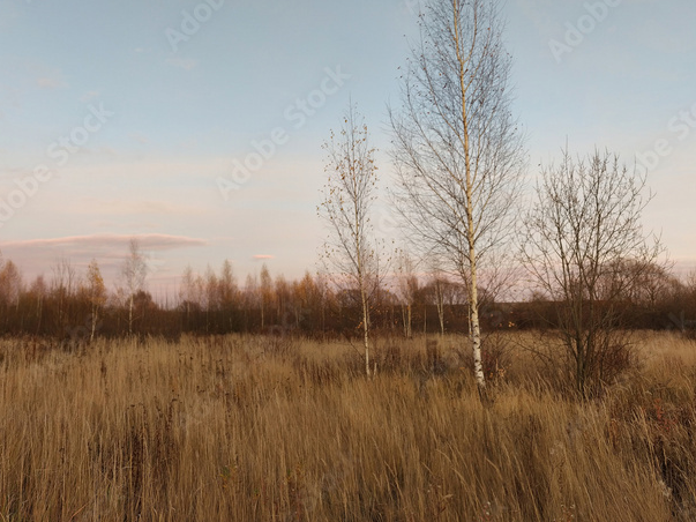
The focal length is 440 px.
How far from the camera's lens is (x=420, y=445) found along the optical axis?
15.1ft

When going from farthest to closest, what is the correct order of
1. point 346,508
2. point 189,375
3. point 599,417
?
1. point 189,375
2. point 599,417
3. point 346,508

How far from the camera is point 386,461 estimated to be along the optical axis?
431 centimetres

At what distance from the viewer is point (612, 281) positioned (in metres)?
7.03

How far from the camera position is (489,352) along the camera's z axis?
9.74 metres

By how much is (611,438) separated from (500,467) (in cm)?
133

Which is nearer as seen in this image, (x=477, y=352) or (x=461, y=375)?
(x=477, y=352)

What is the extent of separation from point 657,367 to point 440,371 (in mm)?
4899

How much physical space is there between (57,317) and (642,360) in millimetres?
23851

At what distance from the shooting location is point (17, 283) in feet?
134

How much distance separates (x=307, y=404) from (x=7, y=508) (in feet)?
11.1

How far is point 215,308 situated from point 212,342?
588 inches

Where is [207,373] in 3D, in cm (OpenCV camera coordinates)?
(-283, 228, 889)

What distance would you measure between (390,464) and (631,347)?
7.09 metres

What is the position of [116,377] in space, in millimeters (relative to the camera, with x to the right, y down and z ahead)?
(-4208, 2124, 8031)

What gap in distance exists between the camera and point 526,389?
25.6 ft

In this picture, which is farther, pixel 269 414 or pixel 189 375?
pixel 189 375

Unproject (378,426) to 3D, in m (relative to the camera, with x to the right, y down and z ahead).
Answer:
(0.34, 1.86, 4.91)

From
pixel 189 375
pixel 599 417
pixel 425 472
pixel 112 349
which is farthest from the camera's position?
pixel 112 349

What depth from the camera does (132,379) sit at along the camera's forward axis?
8044mm

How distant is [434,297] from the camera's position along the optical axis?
2529 cm

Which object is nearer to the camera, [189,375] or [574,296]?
[574,296]

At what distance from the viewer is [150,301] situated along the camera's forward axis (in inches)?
1075
